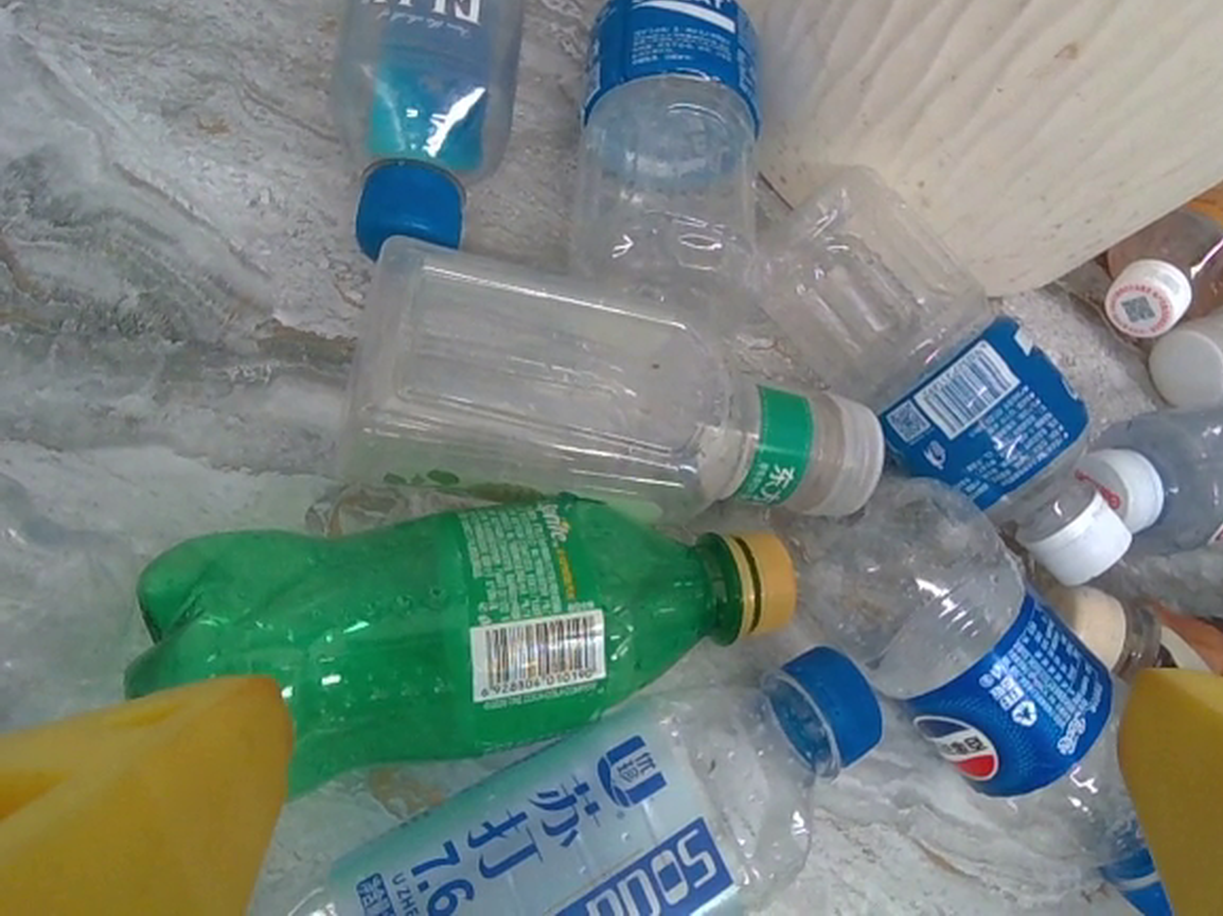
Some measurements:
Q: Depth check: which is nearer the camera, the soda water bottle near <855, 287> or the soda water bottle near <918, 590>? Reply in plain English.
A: I'd say the soda water bottle near <918, 590>.
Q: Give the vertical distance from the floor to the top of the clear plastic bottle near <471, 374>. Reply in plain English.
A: Its top is 2.5 inches up.
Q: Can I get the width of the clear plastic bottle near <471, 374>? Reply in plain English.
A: About 2.2 inches across.
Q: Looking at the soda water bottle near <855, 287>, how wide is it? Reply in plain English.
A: About 2.3 inches.
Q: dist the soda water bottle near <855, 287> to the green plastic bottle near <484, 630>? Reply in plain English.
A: Estimated: 6.3 inches.
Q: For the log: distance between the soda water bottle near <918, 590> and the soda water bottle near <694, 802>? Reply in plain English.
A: ~3.4 inches
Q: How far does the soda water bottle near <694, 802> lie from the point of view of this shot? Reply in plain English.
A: 7.6 inches from the camera.
